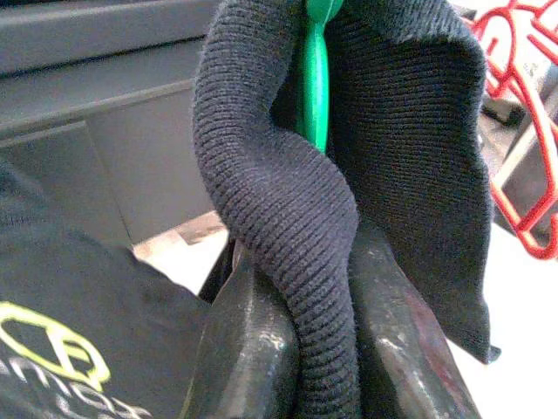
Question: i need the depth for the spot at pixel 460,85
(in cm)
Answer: Roughly 6.9 centimeters.

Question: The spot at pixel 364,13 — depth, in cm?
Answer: Roughly 6.8 centimeters.

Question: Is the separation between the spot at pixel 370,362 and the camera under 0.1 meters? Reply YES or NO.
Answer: YES.

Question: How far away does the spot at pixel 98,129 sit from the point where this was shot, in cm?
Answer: Roughly 53.0 centimeters.

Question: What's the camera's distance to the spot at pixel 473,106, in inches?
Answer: Roughly 2.8 inches.

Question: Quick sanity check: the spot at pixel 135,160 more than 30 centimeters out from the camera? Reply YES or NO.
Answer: YES.

